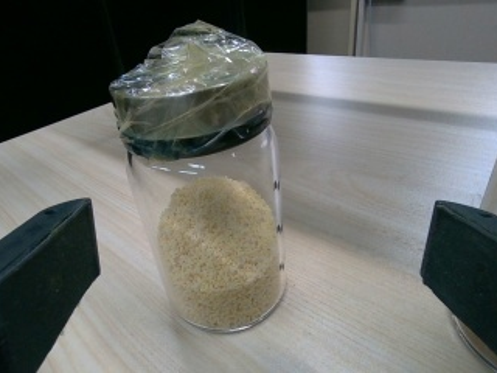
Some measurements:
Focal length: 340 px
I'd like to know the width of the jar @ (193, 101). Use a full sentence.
In reality, the jar @ (193, 101) is 2.1 inches wide.
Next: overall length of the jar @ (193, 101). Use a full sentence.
Along its longest axis, the jar @ (193, 101) measures 4.9 inches.
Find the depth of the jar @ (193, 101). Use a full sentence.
The camera sees the jar @ (193, 101) at a depth of 3.8 inches.
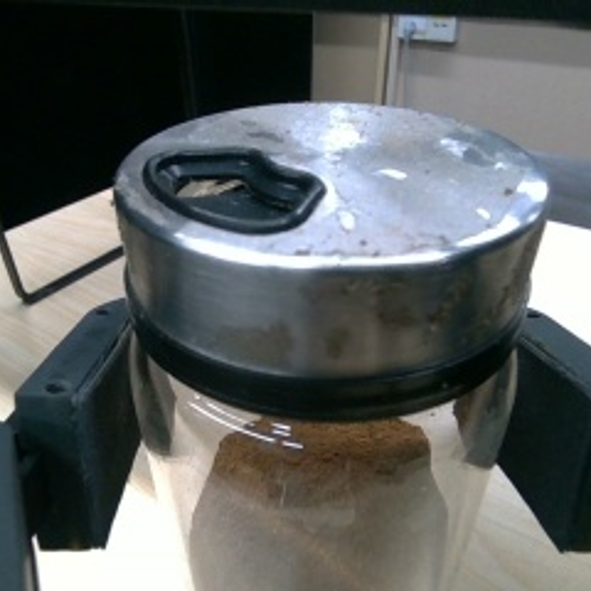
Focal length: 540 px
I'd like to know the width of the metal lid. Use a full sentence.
In reality, the metal lid is 1.6 inches wide.
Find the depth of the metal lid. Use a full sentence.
The camera sees the metal lid at a depth of 1.9 inches.
